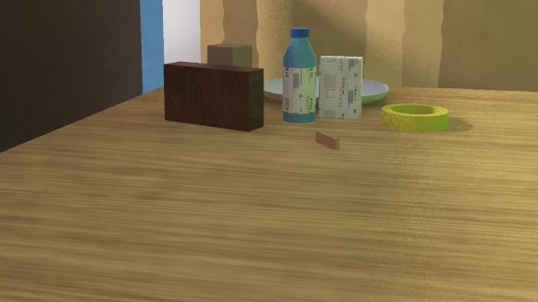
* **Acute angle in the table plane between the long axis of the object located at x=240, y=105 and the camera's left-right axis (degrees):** 31
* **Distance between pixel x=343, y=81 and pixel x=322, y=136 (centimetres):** 18.4
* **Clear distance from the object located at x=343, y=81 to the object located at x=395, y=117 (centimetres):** 3.7
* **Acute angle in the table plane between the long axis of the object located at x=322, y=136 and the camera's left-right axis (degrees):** 64
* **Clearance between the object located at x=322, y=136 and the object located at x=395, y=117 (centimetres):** 14.3
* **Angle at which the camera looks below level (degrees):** 15
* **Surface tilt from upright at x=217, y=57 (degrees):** 0
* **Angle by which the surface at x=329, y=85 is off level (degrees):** 90
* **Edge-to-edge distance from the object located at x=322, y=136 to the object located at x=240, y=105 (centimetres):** 11.3
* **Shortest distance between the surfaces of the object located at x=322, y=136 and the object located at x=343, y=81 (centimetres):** 15.9
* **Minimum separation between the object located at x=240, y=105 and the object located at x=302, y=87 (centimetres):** 5.1
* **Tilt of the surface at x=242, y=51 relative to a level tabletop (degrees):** 90
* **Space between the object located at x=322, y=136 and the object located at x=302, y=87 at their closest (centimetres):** 12.1
